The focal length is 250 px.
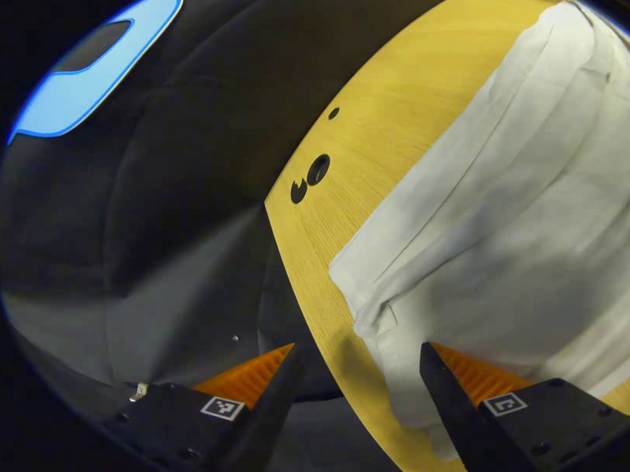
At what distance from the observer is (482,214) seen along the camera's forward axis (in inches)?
4.96

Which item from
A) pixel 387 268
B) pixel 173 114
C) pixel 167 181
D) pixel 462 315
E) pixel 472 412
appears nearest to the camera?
pixel 472 412

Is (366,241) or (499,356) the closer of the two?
(499,356)

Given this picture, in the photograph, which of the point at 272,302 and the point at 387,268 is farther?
the point at 272,302

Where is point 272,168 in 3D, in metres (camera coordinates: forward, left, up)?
(0.477, 0.088, 0.153)

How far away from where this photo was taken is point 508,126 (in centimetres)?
12.4

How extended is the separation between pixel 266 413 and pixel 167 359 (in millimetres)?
482

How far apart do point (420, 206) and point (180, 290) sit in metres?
0.47

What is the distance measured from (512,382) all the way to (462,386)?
25mm

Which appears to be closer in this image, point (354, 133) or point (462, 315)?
point (462, 315)

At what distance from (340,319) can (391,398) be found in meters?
0.10

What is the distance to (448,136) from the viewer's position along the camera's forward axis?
17.5 cm

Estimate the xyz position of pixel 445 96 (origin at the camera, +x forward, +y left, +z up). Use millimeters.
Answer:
(197, -131, 174)

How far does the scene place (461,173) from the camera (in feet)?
0.51

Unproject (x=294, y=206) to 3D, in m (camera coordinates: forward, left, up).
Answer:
(0.399, 0.034, 0.054)

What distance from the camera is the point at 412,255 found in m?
0.17

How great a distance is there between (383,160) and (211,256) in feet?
1.32

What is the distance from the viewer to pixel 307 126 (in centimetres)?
44.5

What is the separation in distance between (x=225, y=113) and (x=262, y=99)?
0.223 ft

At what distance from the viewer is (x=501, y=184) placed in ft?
0.40

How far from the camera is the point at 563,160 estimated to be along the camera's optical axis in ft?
0.28

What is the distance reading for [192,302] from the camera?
17.85 inches

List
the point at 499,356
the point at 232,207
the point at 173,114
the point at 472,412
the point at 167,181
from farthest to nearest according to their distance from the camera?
the point at 232,207 → the point at 167,181 → the point at 173,114 → the point at 499,356 → the point at 472,412
